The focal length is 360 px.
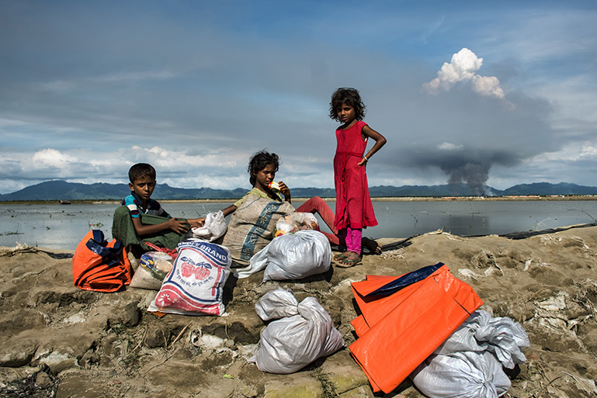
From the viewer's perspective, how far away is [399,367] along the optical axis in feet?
8.17

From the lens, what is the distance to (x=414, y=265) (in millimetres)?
4027

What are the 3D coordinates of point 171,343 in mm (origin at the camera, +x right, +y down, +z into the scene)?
(-976, 1119, 2869)

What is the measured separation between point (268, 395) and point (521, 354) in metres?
1.83

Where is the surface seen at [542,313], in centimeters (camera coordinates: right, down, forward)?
(242, 114, 348)

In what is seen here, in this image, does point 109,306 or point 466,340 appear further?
point 109,306

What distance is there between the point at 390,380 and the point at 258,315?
115 centimetres

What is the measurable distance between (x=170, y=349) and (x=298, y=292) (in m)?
1.12

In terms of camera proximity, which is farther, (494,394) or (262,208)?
(262,208)

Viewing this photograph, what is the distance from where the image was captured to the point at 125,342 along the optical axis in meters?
2.87

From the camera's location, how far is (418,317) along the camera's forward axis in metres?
2.62

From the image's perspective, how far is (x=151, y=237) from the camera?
139 inches

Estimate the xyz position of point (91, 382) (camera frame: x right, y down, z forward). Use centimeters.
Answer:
(-136, 122, 248)

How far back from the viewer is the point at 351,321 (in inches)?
123

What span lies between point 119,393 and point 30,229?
13910mm

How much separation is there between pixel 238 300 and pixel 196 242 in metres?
0.65

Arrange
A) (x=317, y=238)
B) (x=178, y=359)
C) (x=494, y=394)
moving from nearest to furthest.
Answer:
(x=494, y=394), (x=178, y=359), (x=317, y=238)

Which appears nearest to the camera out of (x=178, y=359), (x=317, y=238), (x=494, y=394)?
(x=494, y=394)

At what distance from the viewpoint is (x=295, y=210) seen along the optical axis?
397 centimetres

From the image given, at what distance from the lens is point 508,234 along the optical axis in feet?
17.3

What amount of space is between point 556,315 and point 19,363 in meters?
4.57

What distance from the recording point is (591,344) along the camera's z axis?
3.15 meters
